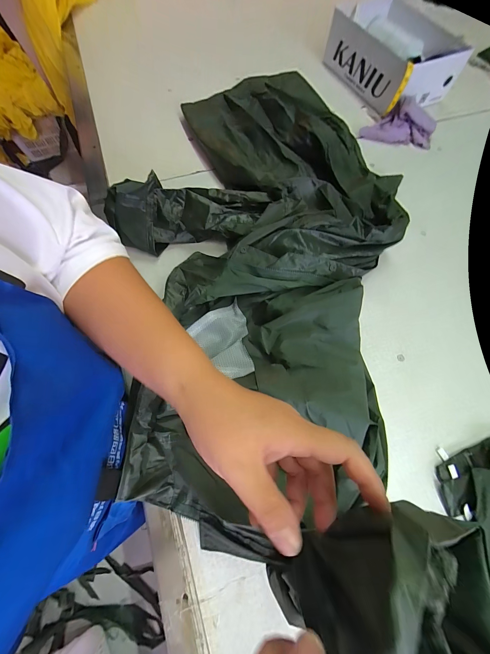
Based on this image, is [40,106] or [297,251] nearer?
[297,251]

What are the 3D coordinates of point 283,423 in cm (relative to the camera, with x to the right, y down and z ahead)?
(2.5, 6.2, 16.0)

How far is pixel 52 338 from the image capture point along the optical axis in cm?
18.4

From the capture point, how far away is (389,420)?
431mm

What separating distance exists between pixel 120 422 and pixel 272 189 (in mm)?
526

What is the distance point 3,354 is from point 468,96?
144.4cm

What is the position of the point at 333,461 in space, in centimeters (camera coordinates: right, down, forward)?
(5.6, 8.6, 15.9)

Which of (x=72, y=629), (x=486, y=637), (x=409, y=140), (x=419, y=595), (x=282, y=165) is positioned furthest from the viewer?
(x=72, y=629)

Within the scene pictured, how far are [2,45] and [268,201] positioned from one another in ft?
6.476

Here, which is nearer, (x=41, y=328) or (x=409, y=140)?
(x=41, y=328)

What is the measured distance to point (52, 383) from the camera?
0.549ft

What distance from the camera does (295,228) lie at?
0.488 m

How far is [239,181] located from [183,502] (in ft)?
2.214

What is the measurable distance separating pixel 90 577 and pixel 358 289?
1465 mm

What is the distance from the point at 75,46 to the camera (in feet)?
2.638

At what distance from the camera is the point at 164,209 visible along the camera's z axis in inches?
19.57

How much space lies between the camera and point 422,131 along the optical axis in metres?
0.775

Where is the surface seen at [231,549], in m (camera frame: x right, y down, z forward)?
(-0.018, 0.303, 0.340)

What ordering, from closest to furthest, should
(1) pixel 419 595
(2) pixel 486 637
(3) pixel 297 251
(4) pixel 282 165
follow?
(1) pixel 419 595
(2) pixel 486 637
(3) pixel 297 251
(4) pixel 282 165

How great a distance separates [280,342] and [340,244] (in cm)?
25.1

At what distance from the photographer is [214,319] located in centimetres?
46.8

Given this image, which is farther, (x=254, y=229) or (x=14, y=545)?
(x=254, y=229)

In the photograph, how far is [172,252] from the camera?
0.553 meters
